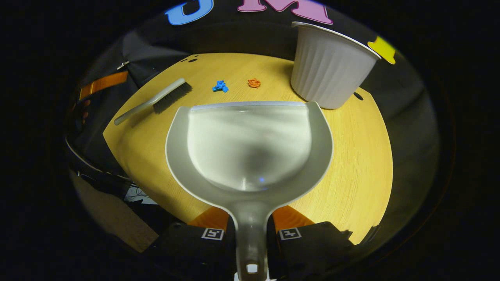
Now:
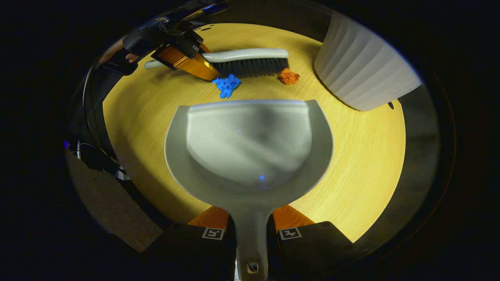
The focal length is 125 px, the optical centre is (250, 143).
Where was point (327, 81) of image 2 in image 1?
[304, 93]
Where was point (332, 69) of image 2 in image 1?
[305, 81]
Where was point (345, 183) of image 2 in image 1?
[342, 163]
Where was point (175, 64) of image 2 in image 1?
moved
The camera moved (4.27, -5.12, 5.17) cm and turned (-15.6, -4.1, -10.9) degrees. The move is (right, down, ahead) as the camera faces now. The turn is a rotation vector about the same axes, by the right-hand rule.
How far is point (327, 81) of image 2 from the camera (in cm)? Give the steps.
Match in image 1: (304, 93)
Lens distortion: too large to triangulate
Depth by eye ≈ 18.6 cm
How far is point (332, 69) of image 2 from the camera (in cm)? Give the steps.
Match in image 1: (305, 81)
Lens distortion: too large to triangulate
Depth by eye ≈ 15.2 cm
